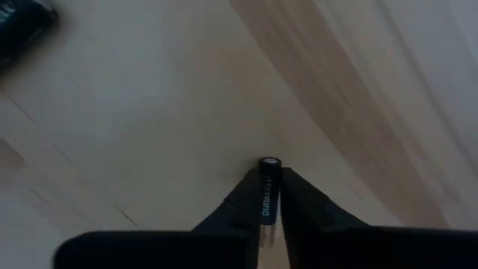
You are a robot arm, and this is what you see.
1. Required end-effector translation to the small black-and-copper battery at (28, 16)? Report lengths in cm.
left by 8.3 centimeters, up by 6.5 centimeters, back by 0.4 centimeters
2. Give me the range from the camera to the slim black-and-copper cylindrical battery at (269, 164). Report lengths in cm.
10.8 centimeters
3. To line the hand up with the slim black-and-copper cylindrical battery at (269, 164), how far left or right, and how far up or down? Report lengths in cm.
right by 0.2 centimeters, up by 0.6 centimeters
